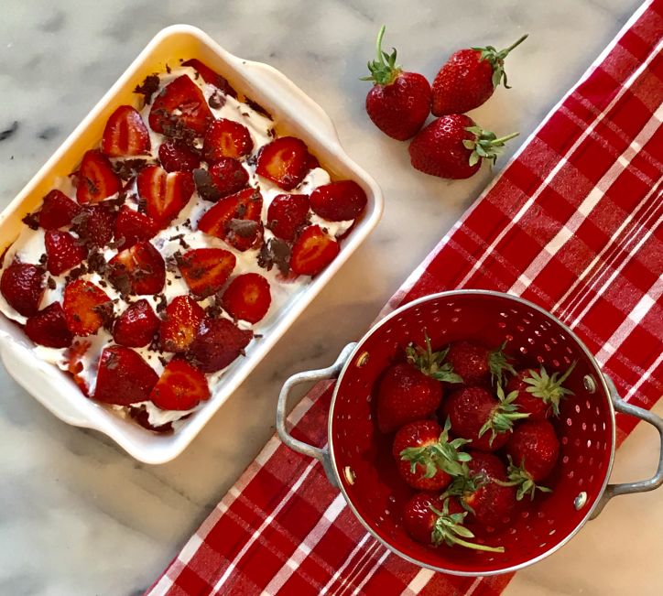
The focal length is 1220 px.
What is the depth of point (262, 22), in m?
0.70
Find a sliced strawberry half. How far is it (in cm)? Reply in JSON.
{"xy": [235, 219], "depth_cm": 64.9}
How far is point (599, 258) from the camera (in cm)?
68.3
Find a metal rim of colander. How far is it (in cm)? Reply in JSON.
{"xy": [451, 295], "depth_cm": 62.1}
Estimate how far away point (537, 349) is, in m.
0.66
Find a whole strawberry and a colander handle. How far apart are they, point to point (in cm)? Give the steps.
Whole strawberry: at (396, 96), depth ≈ 66.4 cm
Colander handle: at (284, 404), depth ≈ 60.5 cm
Offset in the image plane ≈ 17.3 cm
Depth offset = 66.4 - 60.5 = 5.9 cm
Straight-line distance = sqrt(offset in the image plane^2 + depth offset^2) = sqrt(17.3^2 + 5.9^2) = 18.3 cm
